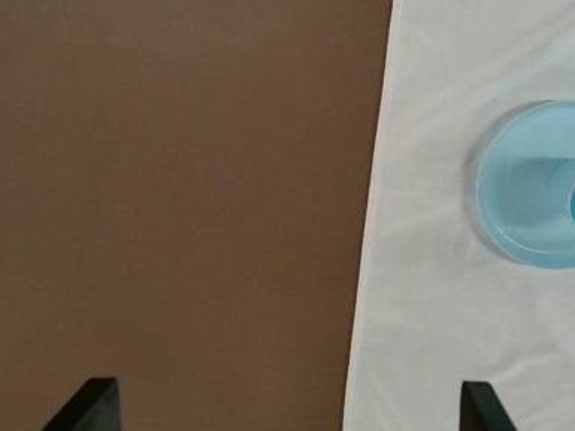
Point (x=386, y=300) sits 67 centimetres from the camera.
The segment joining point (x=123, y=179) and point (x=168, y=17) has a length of 19 centimetres.
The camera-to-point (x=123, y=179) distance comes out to 66 centimetres.
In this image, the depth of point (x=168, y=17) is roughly 61 centimetres.
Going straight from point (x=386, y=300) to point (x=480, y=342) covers 12 centimetres.
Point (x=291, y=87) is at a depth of 62 centimetres.
